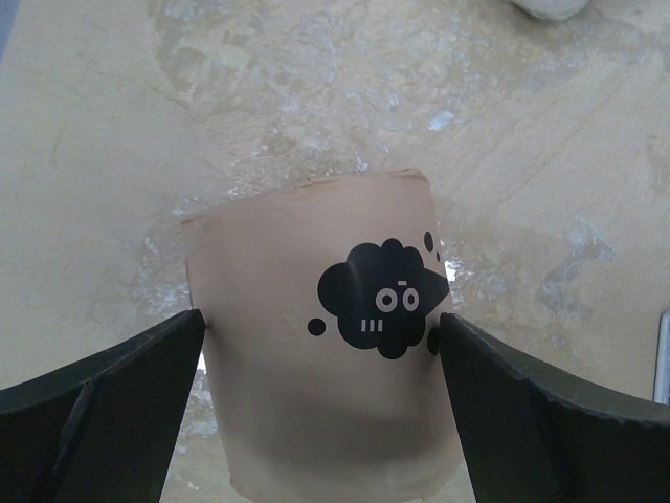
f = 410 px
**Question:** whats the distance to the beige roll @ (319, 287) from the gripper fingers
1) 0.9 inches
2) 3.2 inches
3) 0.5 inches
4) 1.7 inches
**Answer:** 1)

